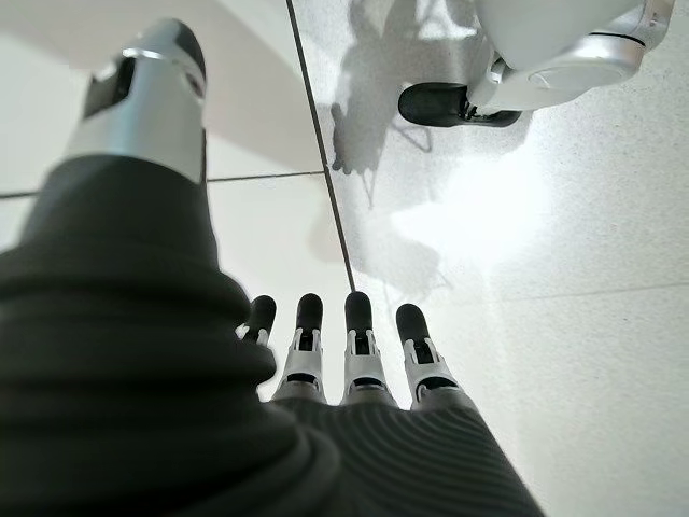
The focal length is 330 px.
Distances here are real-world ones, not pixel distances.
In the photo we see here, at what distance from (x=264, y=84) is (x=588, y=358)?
26.01 inches

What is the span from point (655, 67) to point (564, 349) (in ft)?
1.455

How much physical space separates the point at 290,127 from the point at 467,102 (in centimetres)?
26.6

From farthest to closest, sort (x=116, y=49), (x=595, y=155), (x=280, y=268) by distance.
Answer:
(x=595, y=155) > (x=280, y=268) > (x=116, y=49)

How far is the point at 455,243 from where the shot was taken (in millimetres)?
595

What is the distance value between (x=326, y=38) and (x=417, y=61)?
0.531 ft

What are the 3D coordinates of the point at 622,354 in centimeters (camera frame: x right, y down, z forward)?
(48.9, 18.7, 56.5)

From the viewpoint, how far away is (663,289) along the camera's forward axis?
53.5cm

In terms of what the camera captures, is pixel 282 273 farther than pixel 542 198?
No

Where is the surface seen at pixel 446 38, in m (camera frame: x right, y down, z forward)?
(0.199, -0.324, 0.553)

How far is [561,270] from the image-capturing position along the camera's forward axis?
56.4 cm

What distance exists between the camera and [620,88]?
50.1 centimetres

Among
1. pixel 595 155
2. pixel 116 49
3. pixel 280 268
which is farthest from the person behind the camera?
pixel 595 155

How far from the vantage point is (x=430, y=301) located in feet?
2.035

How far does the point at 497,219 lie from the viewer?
0.573 metres

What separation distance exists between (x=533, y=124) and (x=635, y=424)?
0.526m

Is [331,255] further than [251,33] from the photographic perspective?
Yes

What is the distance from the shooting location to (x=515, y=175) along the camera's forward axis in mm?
555

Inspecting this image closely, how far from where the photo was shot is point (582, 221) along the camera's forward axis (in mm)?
543

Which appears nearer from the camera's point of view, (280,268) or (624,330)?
(280,268)

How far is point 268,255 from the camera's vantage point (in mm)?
355

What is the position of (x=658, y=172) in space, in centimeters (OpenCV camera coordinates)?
(49.3, -9.9, 50.8)

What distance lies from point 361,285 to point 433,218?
18.3 centimetres
